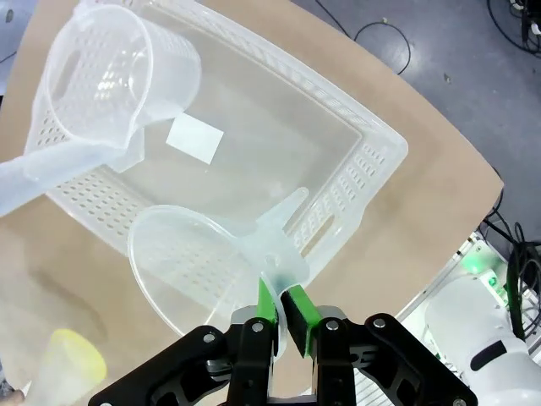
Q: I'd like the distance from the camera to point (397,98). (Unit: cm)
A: ~26 centimetres.
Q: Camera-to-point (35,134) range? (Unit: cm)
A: ~22 centimetres.
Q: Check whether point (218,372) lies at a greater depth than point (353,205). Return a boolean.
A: False
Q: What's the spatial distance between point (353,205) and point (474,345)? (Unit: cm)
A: ~33 centimetres.
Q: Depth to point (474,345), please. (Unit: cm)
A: ~35 centimetres.
